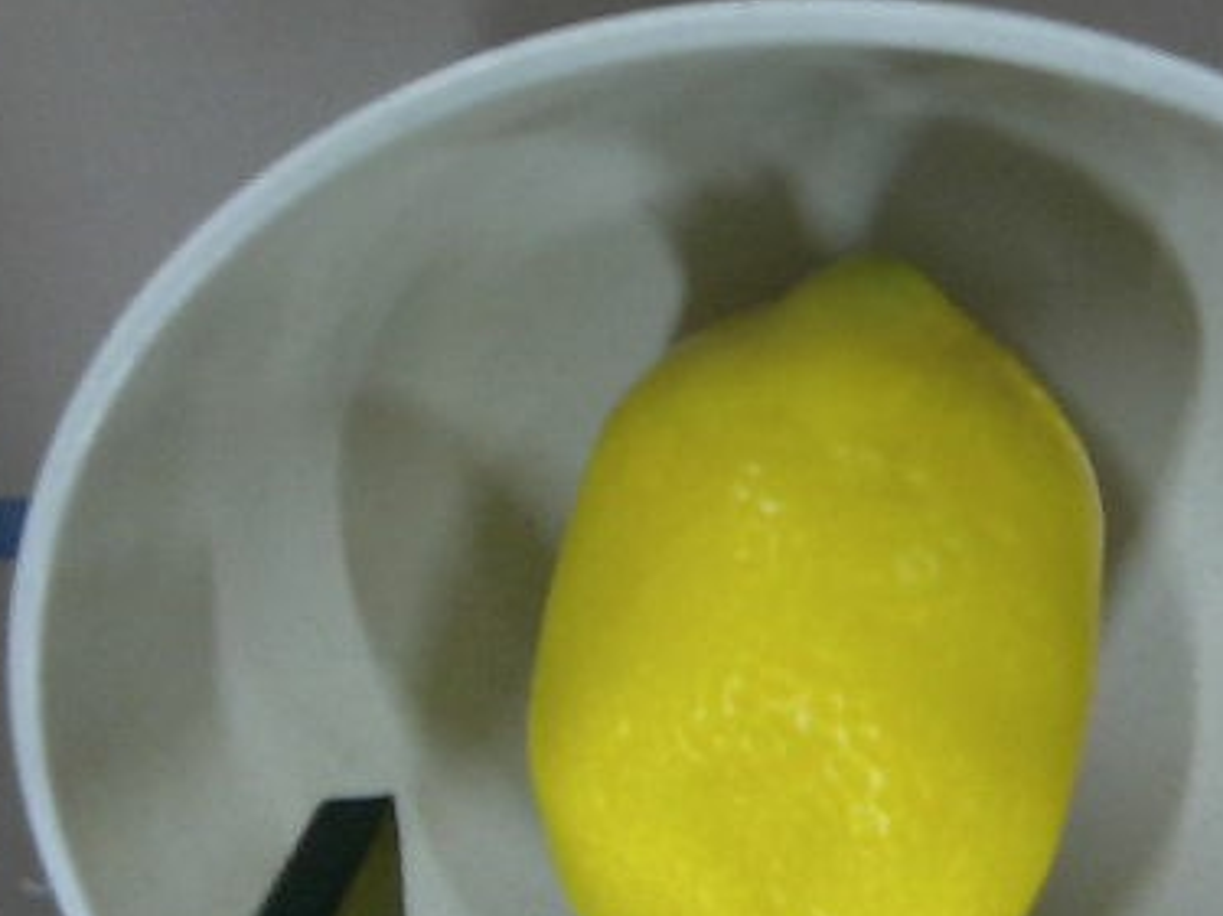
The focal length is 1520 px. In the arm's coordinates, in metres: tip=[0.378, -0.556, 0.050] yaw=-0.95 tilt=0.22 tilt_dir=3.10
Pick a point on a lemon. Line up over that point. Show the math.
Lemon: at (816, 637)
Spot straight below the gripper: (852, 822)
Offset right in the picture ~ -0.003 m
Offset up in the picture ~ 0.028 m
Picture right, in the arm's axes = (cos(yaw), sin(yaw)) = (cos(-0.95), sin(-0.95)) = (0.582, -0.813)
Picture up, in the arm's axes = (-sin(yaw), cos(yaw)) = (0.813, 0.582)
Move = offset right * picture right + offset up * picture up = -0.003 * (0.582, -0.813) + 0.028 * (0.813, 0.582) = (0.021, 0.019) m
Target = tip + move = (0.378, -0.556) + (0.021, 0.019) = (0.399, -0.537) m
Length of the move = sqrt(0.021**2 + 0.019**2) = 0.028 m
Already lined up (within 0.02 m)? 0.028 >= 0.02, so no
